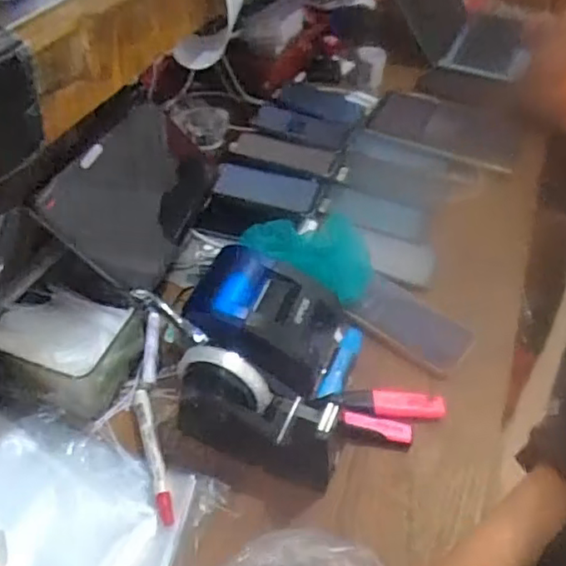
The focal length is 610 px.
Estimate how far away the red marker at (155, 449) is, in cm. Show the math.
Edges: (138, 388), (169, 526)
Actual size parallel to the image plane ≈ 13.6 cm
Size in the image = sqrt((169 - 138)^2 + (526 - 388)^2) = 141 px
Depth = focal length * actual size / size in the image = 610 * 13.6 / 141 = 58.8 cm
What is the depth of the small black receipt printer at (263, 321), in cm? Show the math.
Edges: (202, 276), (331, 357)
Actual size parallel to the image plane ≈ 16.6 cm
Size in the image = sqrt((331 - 202)^2 + (357 - 276)^2) = 152 px
Depth = focal length * actual size / size in the image = 610 * 16.6 / 152 = 66.6 cm
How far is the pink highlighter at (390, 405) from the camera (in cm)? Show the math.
Edges: (335, 399), (446, 409)
Actual size parallel to the image plane ≈ 11.5 cm
Size in the image = sqrt((446 - 335)^2 + (409 - 399)^2) = 111 px
Depth = focal length * actual size / size in the image = 610 * 11.5 / 111 = 63.2 cm
